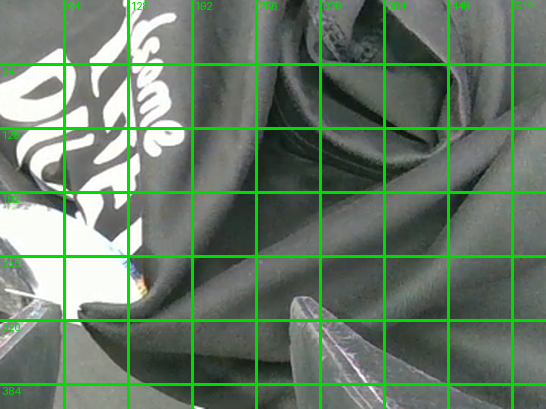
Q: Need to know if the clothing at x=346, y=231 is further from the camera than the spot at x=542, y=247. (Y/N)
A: N
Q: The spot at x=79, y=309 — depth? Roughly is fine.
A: From the lens, the spot at x=79, y=309 is about 0.14 m away.
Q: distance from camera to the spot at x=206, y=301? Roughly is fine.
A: The spot at x=206, y=301 is at a depth of 0.14 m.
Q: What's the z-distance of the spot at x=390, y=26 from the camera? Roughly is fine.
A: Measured from the camera, the spot at x=390, y=26 is 0.18 m away.
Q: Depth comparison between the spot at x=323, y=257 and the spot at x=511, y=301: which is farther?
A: Of the spot at x=323, y=257 and the spot at x=511, y=301, the more distant from the viewpoint is the spot at x=511, y=301.
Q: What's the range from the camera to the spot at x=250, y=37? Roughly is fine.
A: The range from the camera to the spot at x=250, y=37 is 0.17 m.
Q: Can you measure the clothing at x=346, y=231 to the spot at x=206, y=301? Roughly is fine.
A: The straight-line distance between the clothing at x=346, y=231 and the spot at x=206, y=301 is 0.04 m.
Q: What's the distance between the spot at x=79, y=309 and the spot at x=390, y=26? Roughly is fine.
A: The 3D distance between the spot at x=79, y=309 and the spot at x=390, y=26 comes to 0.12 m.
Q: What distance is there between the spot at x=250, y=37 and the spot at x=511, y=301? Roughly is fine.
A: The distance separating the spot at x=250, y=37 and the spot at x=511, y=301 is roughly 0.11 m.
